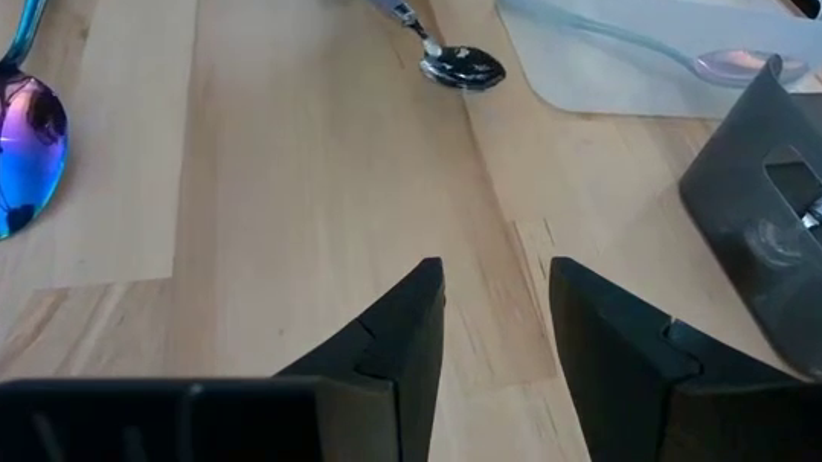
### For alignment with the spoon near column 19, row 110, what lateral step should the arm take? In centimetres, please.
18.1cm left

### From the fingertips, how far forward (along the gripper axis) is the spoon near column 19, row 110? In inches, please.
3.6in

